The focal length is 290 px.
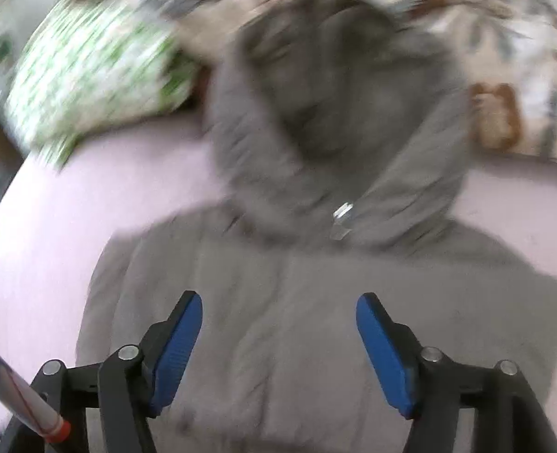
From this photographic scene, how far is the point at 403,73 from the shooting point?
24.7 centimetres

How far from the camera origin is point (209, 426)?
19.5cm

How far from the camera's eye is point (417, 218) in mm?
260

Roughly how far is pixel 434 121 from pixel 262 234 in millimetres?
208

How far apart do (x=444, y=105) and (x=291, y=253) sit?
0.211m

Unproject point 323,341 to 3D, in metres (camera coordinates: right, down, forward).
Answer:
(0.040, 0.102, 0.238)

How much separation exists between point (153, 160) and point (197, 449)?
1.330 feet

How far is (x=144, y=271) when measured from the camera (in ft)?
0.894

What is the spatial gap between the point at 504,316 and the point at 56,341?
53.2 centimetres

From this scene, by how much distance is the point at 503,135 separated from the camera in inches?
12.04

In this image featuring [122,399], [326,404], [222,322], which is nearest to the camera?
[122,399]

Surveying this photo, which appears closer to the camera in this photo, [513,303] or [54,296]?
[513,303]

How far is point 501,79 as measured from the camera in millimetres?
277

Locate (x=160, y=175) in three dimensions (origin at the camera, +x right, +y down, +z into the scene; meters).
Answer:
(-0.181, -0.077, 0.405)

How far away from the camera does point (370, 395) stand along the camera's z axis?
20.7 centimetres

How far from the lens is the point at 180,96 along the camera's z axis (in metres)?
0.353

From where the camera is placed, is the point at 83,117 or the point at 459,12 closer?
the point at 459,12
